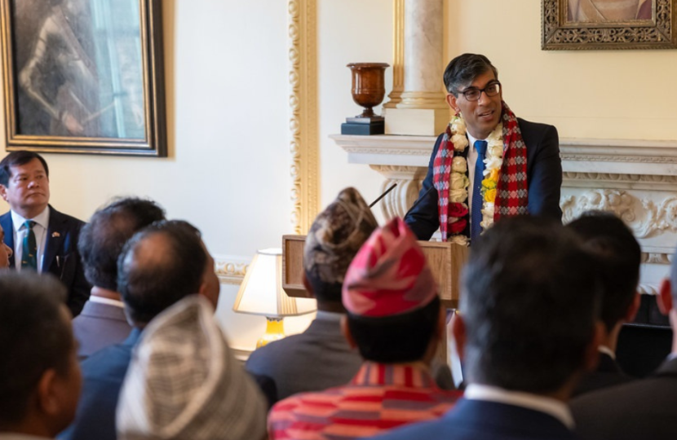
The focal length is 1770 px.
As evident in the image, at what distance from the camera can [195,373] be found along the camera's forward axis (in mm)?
2210

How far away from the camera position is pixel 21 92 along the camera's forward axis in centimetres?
1158

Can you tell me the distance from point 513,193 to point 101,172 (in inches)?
197

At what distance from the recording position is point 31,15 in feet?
37.4

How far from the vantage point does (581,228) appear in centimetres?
403

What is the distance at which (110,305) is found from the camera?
15.8ft

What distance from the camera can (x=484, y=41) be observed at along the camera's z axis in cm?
944

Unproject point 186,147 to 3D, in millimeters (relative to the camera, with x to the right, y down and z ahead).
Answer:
(-951, -451, 11066)

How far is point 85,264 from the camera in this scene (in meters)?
5.01

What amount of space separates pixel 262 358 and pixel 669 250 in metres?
4.87

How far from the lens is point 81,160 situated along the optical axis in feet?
38.0

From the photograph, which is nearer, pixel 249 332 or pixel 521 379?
pixel 521 379

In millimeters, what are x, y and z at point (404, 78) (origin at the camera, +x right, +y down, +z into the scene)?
(362, -770, 9632)

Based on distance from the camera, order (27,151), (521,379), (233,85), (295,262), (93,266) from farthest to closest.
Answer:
(233,85) → (27,151) → (295,262) → (93,266) → (521,379)

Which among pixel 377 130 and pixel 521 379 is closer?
pixel 521 379

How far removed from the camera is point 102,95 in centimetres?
1123

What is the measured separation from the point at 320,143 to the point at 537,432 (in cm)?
794

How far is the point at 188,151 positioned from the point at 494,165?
438 centimetres

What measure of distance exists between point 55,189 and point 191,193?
1.18m

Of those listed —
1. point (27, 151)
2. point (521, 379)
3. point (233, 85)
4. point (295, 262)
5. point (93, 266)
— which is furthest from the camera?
point (233, 85)

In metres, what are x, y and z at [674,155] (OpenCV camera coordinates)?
(1.57, -0.30, 8.27)

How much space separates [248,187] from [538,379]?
27.5 ft

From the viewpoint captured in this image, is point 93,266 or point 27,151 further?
point 27,151
